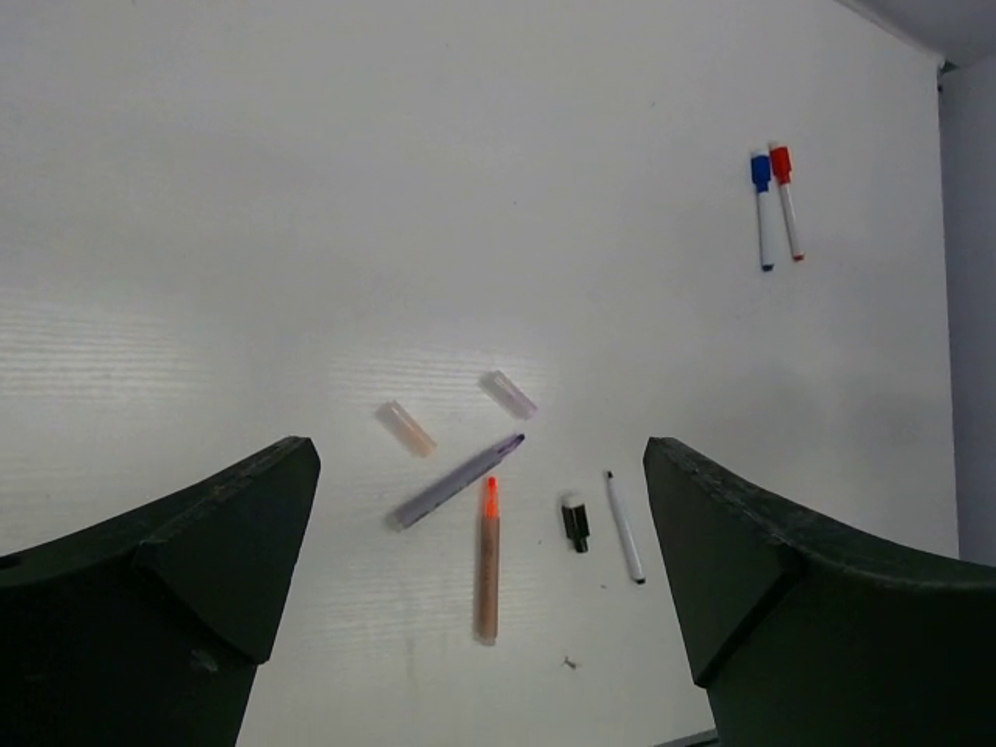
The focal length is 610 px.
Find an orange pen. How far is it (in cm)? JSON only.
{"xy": [492, 509], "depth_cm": 39.6}
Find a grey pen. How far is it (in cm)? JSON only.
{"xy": [472, 470], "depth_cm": 39.2}
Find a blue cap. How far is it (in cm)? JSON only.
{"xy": [758, 162], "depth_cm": 54.6}
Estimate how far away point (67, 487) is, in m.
0.291
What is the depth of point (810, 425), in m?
0.563
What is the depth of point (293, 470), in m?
0.135
